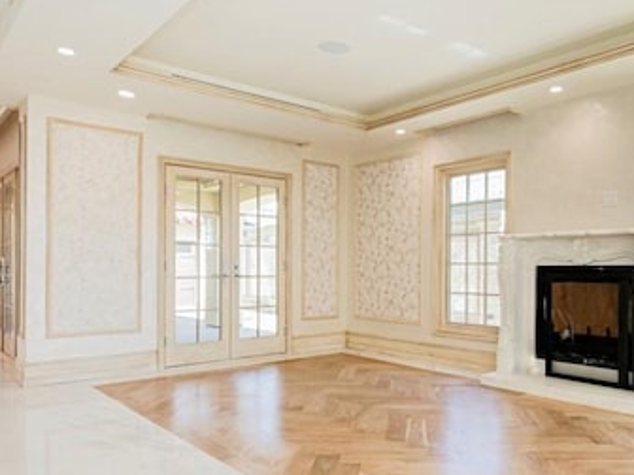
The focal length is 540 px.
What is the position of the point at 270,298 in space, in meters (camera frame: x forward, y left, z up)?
(6.80, 0.53, -0.77)

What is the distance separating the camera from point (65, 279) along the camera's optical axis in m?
5.47

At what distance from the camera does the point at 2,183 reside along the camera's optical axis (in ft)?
23.1

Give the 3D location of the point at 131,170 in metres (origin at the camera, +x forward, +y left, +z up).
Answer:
(5.91, 1.84, 0.66)

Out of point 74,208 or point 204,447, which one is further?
point 74,208

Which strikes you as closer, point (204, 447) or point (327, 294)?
point (204, 447)

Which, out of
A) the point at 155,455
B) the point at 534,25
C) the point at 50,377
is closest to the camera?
the point at 155,455

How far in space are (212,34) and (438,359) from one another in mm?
3946

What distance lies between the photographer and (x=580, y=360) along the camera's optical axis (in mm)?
4499

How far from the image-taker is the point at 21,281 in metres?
5.45

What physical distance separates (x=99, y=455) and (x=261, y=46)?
3.12m

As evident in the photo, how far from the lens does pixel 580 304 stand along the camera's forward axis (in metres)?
4.59

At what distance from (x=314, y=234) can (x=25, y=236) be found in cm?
314

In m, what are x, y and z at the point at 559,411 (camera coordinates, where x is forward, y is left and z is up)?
(3.92, -1.89, -1.36)

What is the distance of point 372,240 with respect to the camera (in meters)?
7.00

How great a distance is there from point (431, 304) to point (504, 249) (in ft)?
4.17

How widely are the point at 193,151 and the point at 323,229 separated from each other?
6.18 ft

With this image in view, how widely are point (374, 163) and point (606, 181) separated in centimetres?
312

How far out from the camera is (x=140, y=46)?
4.37 metres

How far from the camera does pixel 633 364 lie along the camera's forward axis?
4.08 m

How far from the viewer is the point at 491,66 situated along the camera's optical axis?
15.5ft

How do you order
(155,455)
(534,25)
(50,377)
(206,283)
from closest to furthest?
1. (155,455)
2. (534,25)
3. (50,377)
4. (206,283)
